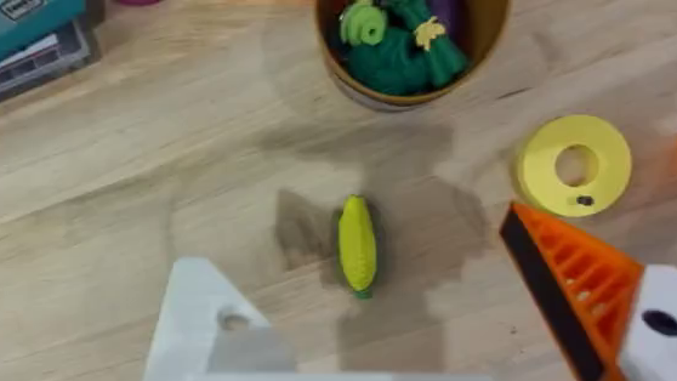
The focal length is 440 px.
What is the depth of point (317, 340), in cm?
42.7
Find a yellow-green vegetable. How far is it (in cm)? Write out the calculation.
Location: (358, 243)
Opposite edges: (353, 195), (361, 297)
Span in the image = √((361 - 353)² + (297 - 195)²) = 102 px
Real span ≈ 9.6 cm
Depth = focal length × real span / span in the image = 440 × 9.6 / 102 = 41.4 cm
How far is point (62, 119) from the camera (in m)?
0.47
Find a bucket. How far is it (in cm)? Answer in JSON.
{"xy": [410, 49], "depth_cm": 37.1}
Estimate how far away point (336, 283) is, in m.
0.43
